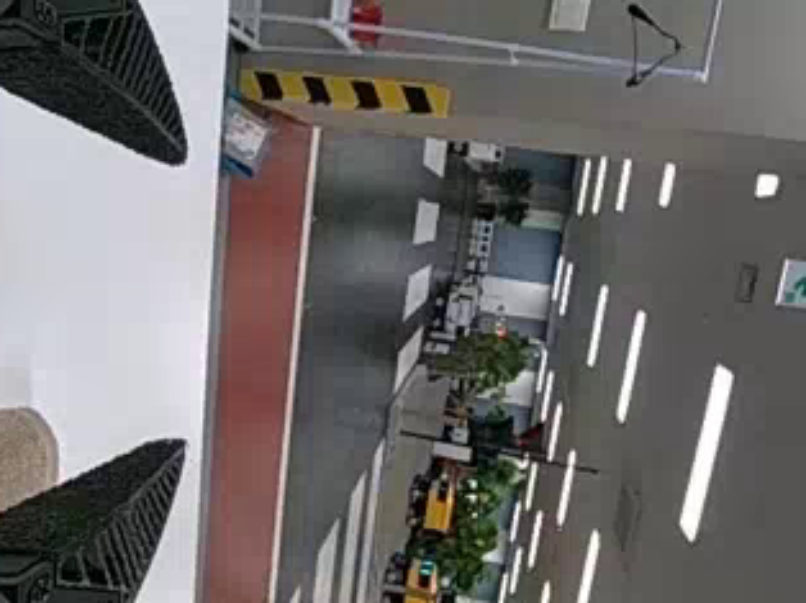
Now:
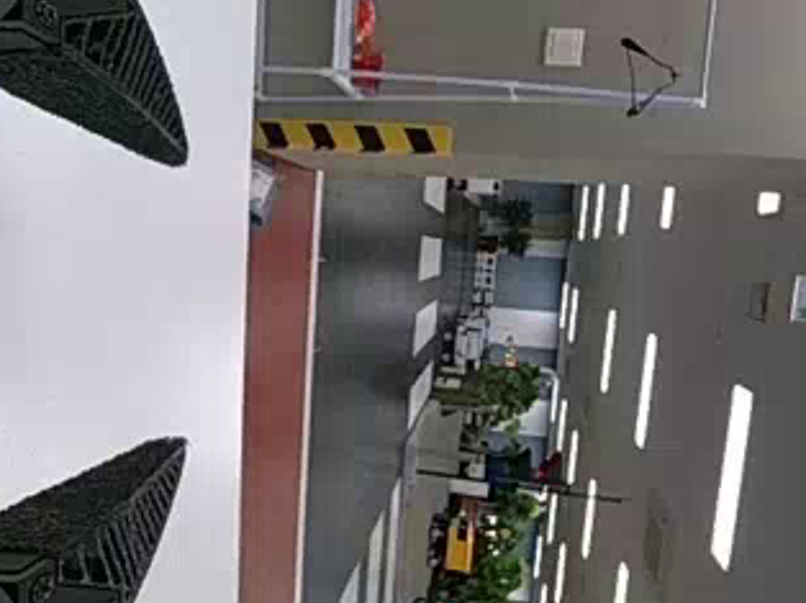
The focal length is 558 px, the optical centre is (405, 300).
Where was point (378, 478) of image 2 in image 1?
[361, 439]
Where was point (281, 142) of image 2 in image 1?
[275, 94]
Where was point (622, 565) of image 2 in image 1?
[594, 535]
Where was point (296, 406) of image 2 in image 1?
[282, 362]
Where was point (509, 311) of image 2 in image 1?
[502, 280]
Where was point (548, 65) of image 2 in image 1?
[551, 29]
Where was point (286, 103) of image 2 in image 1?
[282, 54]
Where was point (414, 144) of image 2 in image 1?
[411, 104]
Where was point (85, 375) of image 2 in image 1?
[37, 304]
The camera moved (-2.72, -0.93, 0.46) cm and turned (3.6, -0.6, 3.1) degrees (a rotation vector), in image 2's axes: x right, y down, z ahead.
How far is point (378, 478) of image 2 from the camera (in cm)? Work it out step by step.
Match in image 1: (361, 439)
Lens distortion: small
Without the rotation = (361, 439) rotated by (-3.6, 0.6, -3.1) degrees = (375, 479)
Disparity in x = 375 - 378 = -3 px, too small to triangulate
Depth by eye ≈ 537.8 cm
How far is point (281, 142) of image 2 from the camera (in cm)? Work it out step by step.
Match in image 1: (275, 94)
Lens distortion: small
Without the rotation = (275, 94) rotated by (-3.6, 0.6, -3.1) degrees = (274, 140)
Disparity in x = 274 - 281 = -7 px, too small to triangulate
Depth by eye ≈ 213.0 cm
